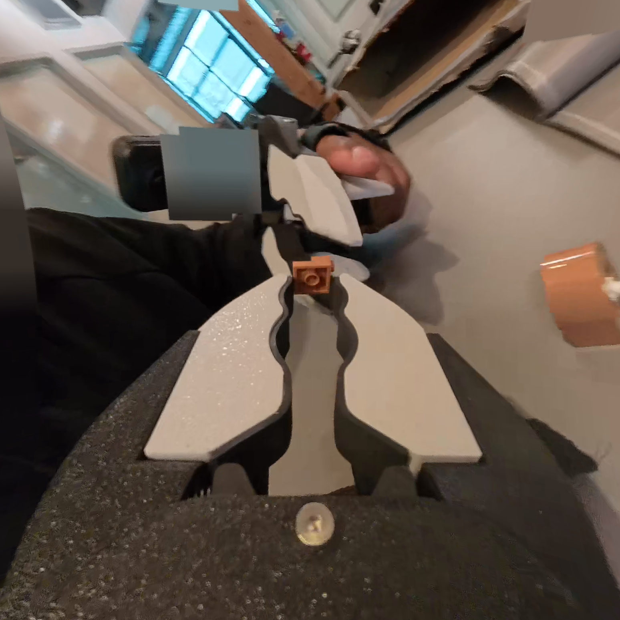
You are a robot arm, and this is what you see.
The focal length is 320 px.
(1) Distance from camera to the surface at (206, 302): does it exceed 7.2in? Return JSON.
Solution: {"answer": true}
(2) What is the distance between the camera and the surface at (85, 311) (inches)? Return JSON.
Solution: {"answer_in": 12.0}
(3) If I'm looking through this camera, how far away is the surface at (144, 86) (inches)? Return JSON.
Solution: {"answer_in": 134.4}
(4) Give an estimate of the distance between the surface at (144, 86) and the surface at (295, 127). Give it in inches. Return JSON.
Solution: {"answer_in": 171.5}
